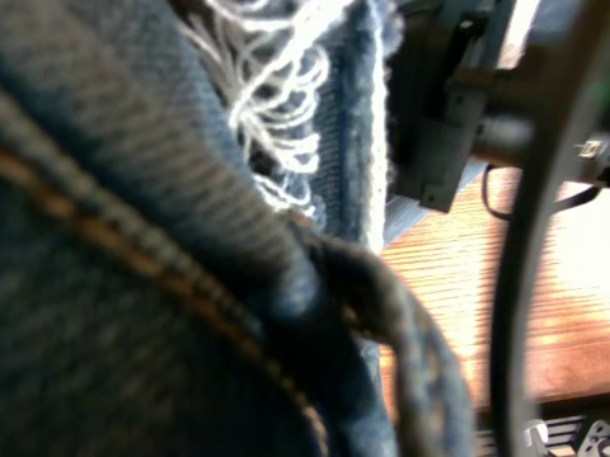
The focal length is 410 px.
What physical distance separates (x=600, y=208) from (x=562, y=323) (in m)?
0.12

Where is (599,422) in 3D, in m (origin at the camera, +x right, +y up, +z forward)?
(0.296, -0.196, 0.430)

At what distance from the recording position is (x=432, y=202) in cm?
17.8

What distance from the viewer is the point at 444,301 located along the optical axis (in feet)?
1.12

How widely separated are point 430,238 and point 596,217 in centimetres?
12.8

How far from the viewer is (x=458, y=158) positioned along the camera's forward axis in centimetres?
16.9

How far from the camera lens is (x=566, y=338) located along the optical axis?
1.276ft

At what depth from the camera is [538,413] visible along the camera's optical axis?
437 millimetres

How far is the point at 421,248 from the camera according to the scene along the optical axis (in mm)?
310

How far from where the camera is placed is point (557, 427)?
441 millimetres

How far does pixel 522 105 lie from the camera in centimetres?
15.5

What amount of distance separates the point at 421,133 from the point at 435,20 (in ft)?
0.14

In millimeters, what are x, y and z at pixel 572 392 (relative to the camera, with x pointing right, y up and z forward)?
(276, -170, 439)

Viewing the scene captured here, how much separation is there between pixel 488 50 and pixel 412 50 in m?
0.03

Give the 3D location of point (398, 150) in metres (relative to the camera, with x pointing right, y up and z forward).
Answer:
(0.039, 0.033, 0.177)

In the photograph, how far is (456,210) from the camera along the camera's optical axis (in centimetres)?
29.7

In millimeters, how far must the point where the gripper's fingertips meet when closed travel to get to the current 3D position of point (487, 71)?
135

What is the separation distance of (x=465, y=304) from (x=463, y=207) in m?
0.09
